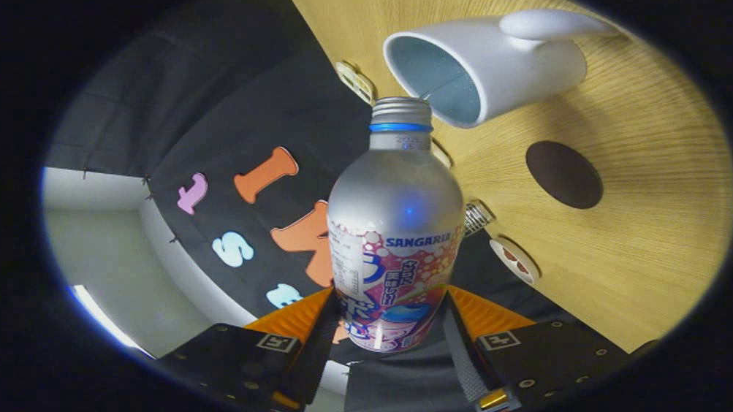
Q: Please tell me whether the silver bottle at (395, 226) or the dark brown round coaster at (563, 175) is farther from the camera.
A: the dark brown round coaster
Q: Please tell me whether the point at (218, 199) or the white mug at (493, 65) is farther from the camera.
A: the point at (218, 199)
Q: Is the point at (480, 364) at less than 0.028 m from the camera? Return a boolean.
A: false
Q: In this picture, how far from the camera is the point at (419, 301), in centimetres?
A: 10.6 cm
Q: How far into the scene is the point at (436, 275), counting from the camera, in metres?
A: 0.102 m
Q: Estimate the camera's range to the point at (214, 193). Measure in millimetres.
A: 908 mm
